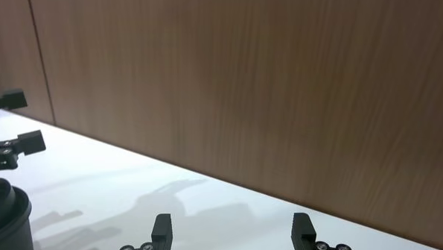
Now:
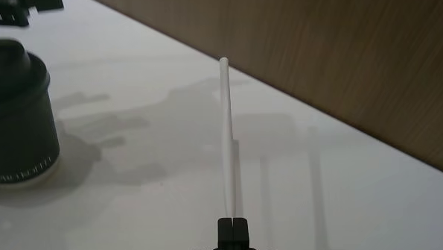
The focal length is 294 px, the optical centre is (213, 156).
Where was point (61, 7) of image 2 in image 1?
[44, 149]
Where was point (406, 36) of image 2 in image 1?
[315, 130]
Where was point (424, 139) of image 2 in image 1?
[355, 206]
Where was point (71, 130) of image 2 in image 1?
[46, 249]
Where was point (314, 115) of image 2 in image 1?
[265, 200]
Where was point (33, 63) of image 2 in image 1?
[17, 195]
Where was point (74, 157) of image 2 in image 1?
out of view
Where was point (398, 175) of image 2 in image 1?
[344, 240]
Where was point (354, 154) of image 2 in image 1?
hidden
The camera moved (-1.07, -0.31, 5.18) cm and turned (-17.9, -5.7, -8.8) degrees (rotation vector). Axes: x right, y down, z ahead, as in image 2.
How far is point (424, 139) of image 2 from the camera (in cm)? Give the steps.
Match in image 1: (355, 206)
Lens distortion: small
Without the rotation = (355, 206) rotated by (17.9, 5.7, 8.8) degrees = (388, 138)
Shift in x = 388 - 424 = -36 px
Pixels from centre = 388 - 213 = 175 px
Depth = (focal length * move right - pixels from centre * move ahead) / shift = (294 * (-1.07) - 175 * 5.18) / (-36) = (-314.58 - 906.5) / (-36) = -1221.08 / (-36) = 33.9 cm
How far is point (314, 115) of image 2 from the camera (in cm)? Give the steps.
Match in image 1: (265, 200)
Lens distortion: small
Without the rotation = (265, 200) rotated by (17.9, 5.7, 8.8) degrees = (295, 118)
Shift in x = 295 - 314 = -19 px
Pixels from centre = 295 - 213 = 82 px
Depth = (focal length * move right - pixels from centre * move ahead) / shift = (294 * (-1.07) - 82 * 5.18) / (-19) = (-314.58 - 424.76) / (-19) = -739.34 / (-19) = 38.9 cm
